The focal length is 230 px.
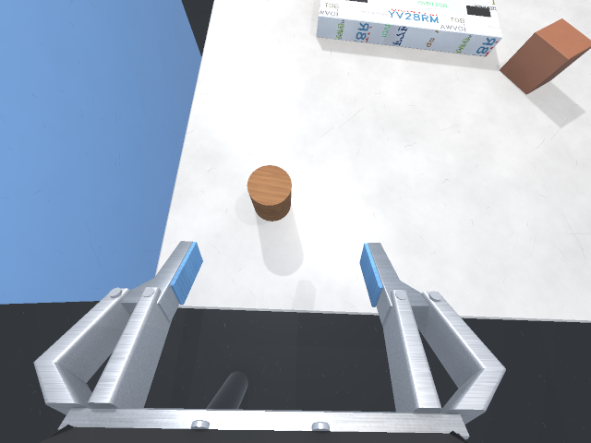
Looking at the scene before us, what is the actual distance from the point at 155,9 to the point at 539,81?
31.88 inches

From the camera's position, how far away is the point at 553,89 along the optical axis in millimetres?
300

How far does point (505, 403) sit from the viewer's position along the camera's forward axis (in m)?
0.974

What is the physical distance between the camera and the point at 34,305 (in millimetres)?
1020

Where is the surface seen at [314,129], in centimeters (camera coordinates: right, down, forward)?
(2.2, -10.6, 26.7)

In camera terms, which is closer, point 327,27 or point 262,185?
point 262,185

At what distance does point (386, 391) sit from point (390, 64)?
1.165 meters

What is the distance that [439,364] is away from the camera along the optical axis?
1010 mm

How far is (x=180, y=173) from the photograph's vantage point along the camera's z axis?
0.244 metres

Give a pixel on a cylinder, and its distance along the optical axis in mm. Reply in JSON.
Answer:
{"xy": [271, 192], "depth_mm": 194}

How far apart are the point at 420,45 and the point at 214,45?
271 mm

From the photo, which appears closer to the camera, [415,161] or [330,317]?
[415,161]

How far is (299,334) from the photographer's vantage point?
1025 mm

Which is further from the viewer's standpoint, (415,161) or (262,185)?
(415,161)

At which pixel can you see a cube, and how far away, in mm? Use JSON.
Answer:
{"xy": [546, 55], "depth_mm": 263}

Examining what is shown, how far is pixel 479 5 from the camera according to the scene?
30.5 centimetres

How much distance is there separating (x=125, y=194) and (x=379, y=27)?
56.0cm

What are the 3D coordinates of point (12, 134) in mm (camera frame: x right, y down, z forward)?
(-368, -113, 302)

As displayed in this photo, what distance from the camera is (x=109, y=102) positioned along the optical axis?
1.498 ft
